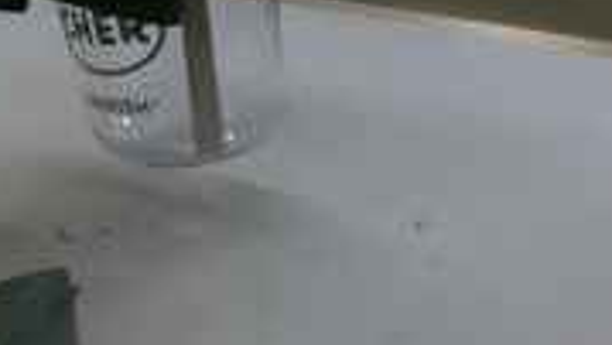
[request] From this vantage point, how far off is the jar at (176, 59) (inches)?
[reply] It's roughly 9.2 inches from the lens.
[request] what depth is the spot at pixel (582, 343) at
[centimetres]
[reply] Looks like 20.6 centimetres.
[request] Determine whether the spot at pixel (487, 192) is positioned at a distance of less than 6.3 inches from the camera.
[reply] Nope.
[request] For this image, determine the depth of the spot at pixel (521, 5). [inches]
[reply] The spot at pixel (521, 5) sits about 61.9 inches away.
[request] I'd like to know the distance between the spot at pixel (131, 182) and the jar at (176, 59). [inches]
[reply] 3.8 inches or so.
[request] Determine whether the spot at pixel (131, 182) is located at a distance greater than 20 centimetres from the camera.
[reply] Yep.
